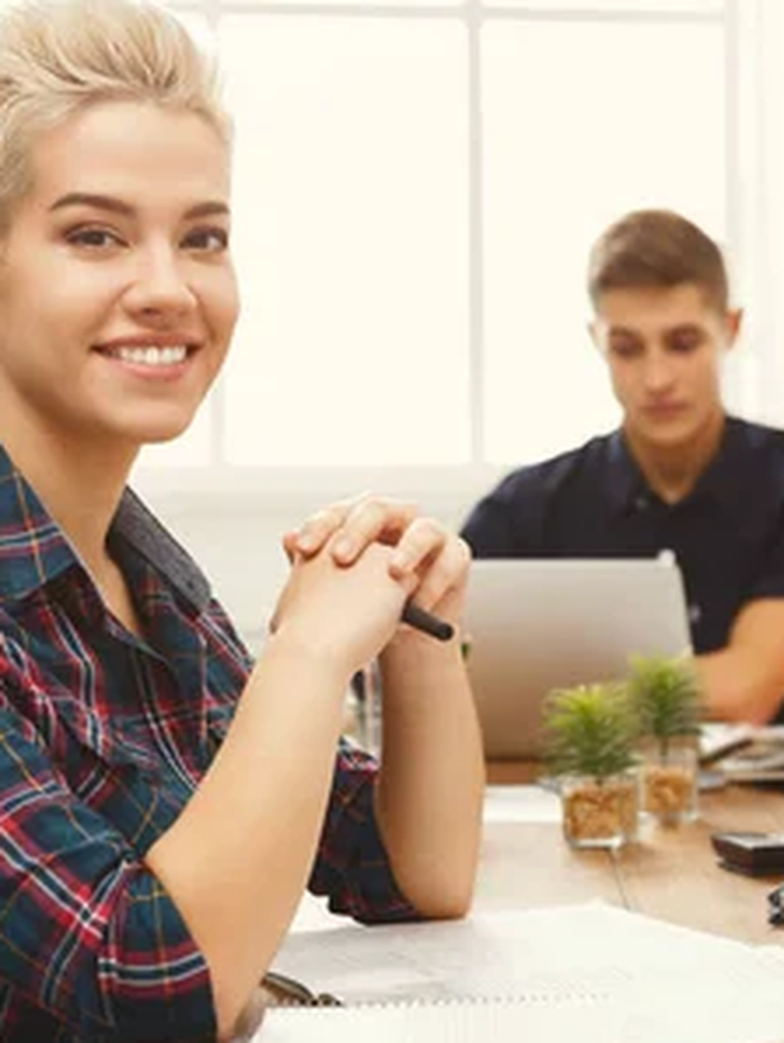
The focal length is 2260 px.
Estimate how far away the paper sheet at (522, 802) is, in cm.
217.6
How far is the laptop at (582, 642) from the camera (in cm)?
240.4
